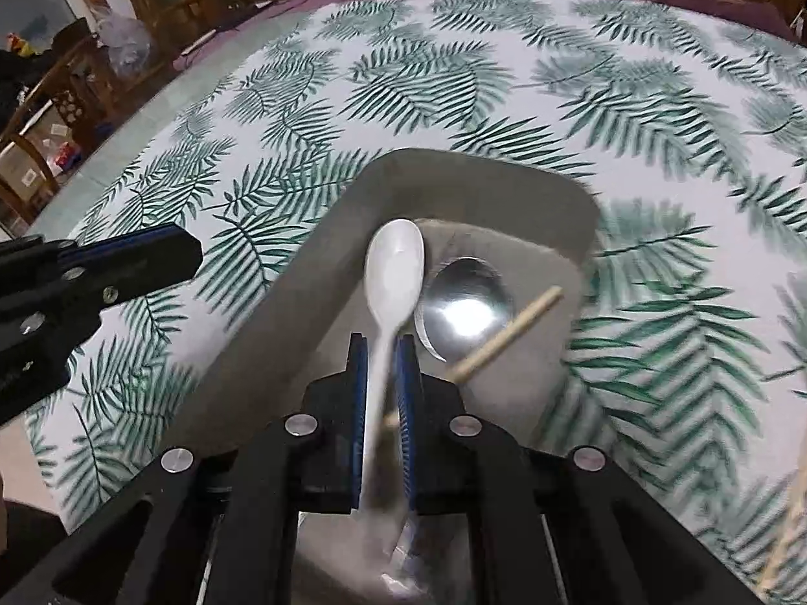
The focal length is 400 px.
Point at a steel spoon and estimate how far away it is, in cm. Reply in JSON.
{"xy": [467, 306], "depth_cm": 17.5}
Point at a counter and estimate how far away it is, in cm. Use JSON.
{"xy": [448, 85], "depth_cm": 34.6}
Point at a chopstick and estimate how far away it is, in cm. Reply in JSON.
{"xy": [513, 331], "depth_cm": 17.4}
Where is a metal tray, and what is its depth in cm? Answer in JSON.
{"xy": [519, 202], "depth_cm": 19.3}
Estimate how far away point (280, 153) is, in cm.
35.2
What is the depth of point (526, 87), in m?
0.311
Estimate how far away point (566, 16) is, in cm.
39.4
